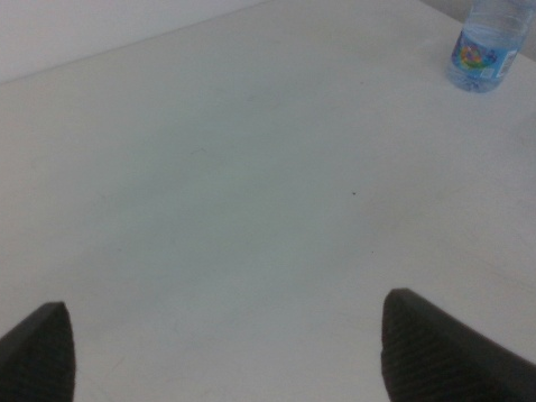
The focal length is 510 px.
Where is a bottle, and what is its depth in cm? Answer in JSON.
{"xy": [488, 45], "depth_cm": 53.7}
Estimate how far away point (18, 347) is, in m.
0.092
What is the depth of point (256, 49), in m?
0.671
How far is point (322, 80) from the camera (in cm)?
62.1
